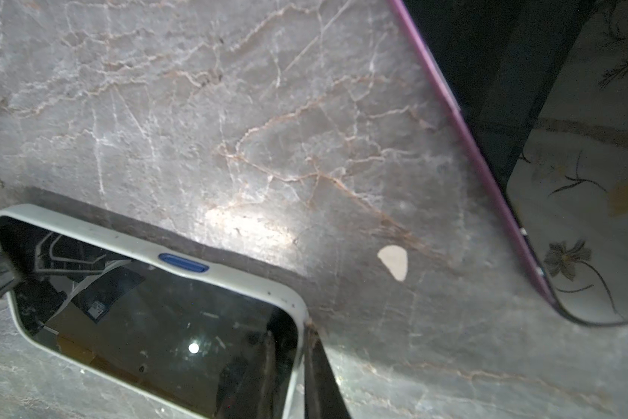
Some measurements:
the phone at (530,53) less than 7 centimetres from the end effector fingertips no
